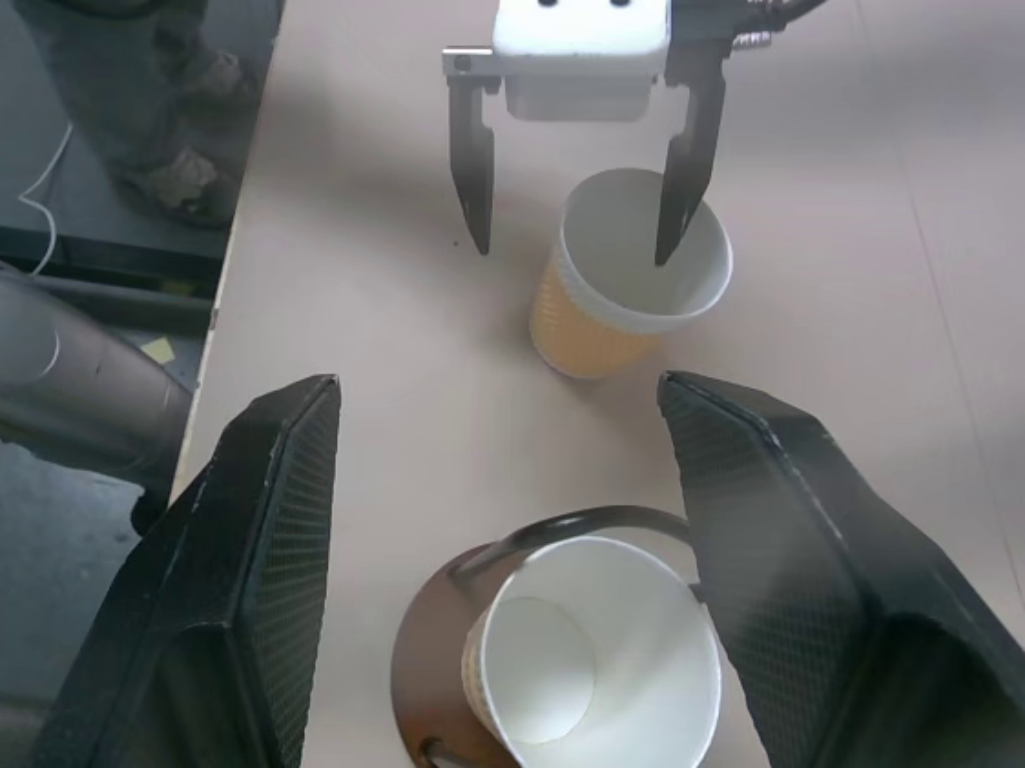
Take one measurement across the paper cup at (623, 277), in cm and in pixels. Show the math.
True size ≈ 6.3 cm
Endpoints: (554, 254), (711, 307)
Apparent size = √((711 - 554)² + (307 - 254)²) = 166 px
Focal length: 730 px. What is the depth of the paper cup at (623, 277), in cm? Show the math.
Distance from the camera = focal length × true size / apparent size = 730 × 6.3 / 166 = 27.7 cm
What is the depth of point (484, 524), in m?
0.314
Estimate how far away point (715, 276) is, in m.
0.282
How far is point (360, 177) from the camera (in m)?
0.386
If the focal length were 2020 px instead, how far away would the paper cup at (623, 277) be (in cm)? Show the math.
Distance from the camera = focal length × true size / apparent size = 2020 × 6.3 / 166 = 76.7 cm
